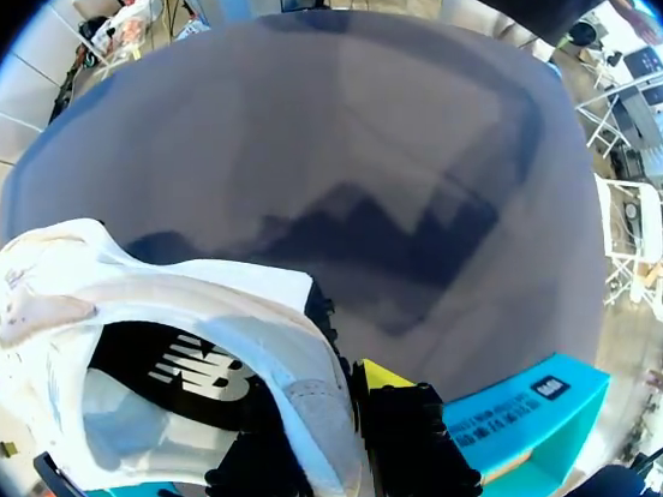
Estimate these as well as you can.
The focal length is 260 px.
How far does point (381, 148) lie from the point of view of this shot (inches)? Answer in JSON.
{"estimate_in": 11.2}
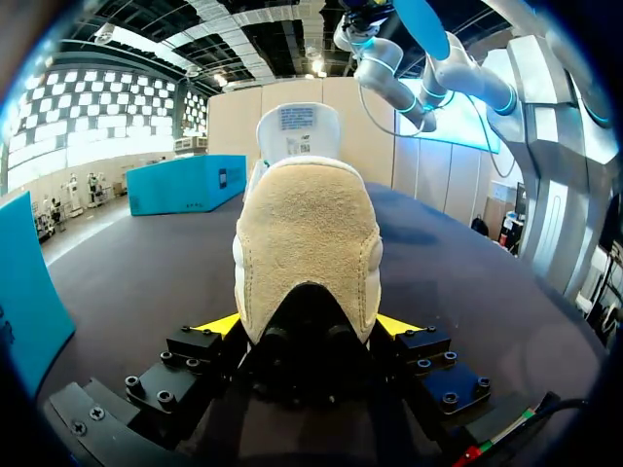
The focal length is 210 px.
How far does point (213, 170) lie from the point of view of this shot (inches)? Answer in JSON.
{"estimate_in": 18.1}
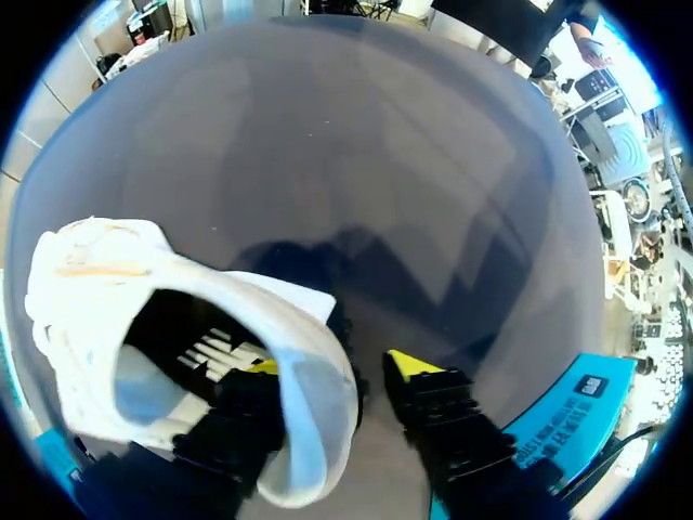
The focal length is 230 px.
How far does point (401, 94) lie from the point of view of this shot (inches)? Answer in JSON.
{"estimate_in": 7.5}
